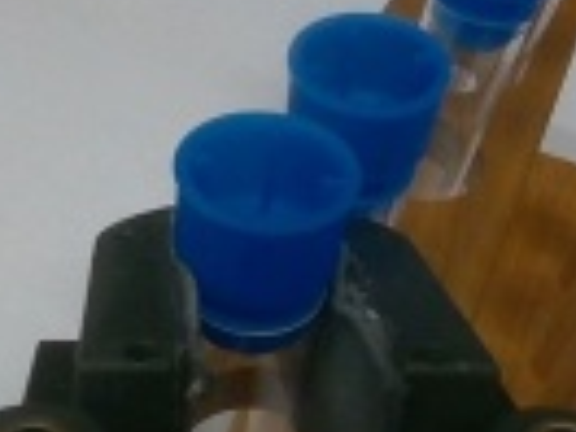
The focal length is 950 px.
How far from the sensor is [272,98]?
298mm

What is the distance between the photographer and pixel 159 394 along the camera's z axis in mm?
74

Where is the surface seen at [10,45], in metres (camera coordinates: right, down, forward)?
(-0.091, -0.056, 0.303)

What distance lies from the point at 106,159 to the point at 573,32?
0.135 m

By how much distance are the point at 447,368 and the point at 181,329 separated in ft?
0.070

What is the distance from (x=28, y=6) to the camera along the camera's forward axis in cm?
32.0

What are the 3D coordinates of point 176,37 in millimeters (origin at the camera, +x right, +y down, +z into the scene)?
(-38, -60, 317)

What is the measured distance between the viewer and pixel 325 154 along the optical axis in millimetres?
84

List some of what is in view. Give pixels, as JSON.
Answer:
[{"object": "wooden rack", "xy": [543, 264]}]

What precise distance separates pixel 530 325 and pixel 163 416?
16.4cm

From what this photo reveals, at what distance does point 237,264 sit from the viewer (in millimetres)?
83

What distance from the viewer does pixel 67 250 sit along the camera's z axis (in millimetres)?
242

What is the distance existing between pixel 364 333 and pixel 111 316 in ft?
0.071

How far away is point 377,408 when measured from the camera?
3.07 inches

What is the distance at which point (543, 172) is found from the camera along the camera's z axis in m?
0.262
